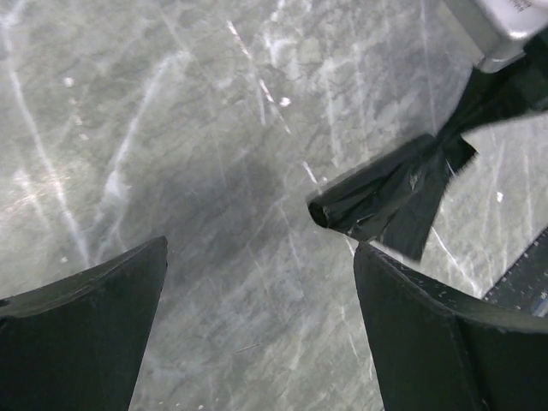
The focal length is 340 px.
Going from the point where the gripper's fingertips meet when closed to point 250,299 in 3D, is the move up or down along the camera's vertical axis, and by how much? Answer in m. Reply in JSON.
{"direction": "down", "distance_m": 0.044}

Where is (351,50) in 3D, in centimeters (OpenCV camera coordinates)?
(5.9, -11.7, 24.9)

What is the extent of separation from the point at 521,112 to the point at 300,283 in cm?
17.2

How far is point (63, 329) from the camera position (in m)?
0.077

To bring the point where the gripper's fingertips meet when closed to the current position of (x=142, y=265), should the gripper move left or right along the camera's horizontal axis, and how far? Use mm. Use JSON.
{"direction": "left", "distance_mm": 41}

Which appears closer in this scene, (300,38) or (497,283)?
(300,38)

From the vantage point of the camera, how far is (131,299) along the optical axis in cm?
11.2

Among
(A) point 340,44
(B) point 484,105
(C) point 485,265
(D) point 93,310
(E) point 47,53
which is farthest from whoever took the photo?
(C) point 485,265

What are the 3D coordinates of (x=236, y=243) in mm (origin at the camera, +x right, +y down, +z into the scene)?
(-24, 24, 220)

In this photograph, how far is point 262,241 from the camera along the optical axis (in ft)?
0.746

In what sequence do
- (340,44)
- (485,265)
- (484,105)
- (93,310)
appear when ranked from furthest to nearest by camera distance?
(485,265)
(340,44)
(484,105)
(93,310)

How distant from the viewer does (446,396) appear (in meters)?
0.071

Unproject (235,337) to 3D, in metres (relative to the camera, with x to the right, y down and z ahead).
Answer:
(-0.025, 0.087, 0.223)

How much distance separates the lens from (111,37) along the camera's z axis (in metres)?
0.184

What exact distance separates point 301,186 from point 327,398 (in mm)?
165

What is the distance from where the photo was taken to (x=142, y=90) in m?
0.192

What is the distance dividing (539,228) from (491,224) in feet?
0.268

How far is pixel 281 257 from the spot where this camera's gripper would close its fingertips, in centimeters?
8.7

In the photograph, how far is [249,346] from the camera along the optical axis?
0.228m

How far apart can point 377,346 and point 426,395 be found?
3.6 centimetres

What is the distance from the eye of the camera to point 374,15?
0.840 ft

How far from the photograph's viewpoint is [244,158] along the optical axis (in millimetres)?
219

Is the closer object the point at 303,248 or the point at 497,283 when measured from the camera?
the point at 303,248

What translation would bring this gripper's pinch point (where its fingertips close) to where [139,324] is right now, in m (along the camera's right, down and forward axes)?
(-0.042, 0.024, -0.030)

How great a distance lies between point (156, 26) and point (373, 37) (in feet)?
0.528

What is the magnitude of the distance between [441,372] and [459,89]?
0.975ft

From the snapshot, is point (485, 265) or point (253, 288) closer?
point (253, 288)
